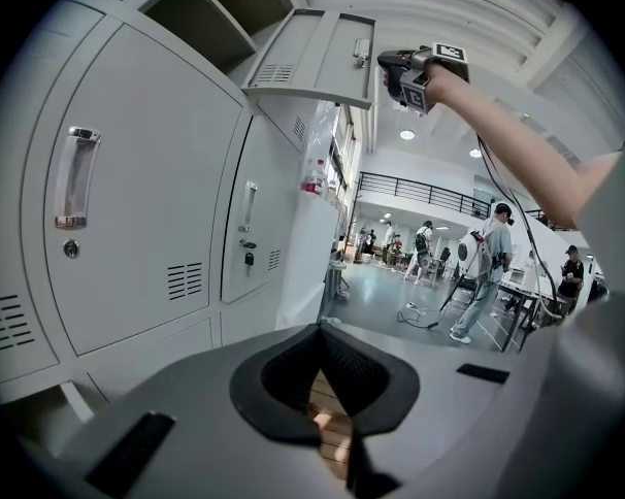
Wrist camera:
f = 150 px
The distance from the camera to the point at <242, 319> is 41 centimeters.
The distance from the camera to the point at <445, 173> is 391 centimeters.
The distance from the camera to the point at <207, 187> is 23 centimeters.
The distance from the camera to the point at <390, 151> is 444 centimeters.
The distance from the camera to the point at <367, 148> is 466 centimeters.
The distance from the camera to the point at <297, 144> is 46 centimeters.
